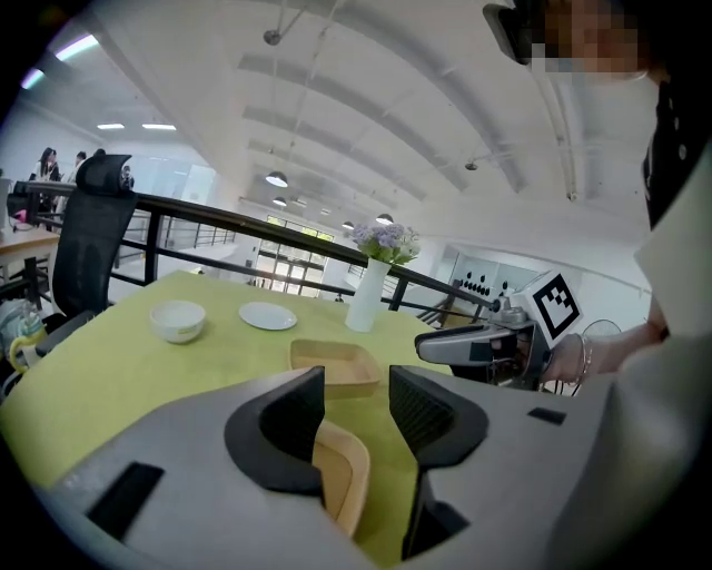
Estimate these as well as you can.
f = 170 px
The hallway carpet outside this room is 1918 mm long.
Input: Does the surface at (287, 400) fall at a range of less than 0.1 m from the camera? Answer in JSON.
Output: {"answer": true}
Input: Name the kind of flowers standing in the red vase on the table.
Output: The vase is white, not red, and it holds light purple flowers whose exact kind isn't clear.
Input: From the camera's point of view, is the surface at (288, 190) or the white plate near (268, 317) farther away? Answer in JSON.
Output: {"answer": "surface at (288, 190)"}
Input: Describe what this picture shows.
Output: A wide-angle view over an open gripper shows a table with a yellow-green top holding dishes, tan trays and a vase of flowers, with a person operating another gripper on the right and a railing behind.
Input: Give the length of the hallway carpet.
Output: 1918 mm
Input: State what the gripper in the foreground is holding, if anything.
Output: Nothing, its jaws are open
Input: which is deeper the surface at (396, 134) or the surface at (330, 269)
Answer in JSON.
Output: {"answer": "surface at (330, 269)"}
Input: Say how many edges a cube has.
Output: 12 edges
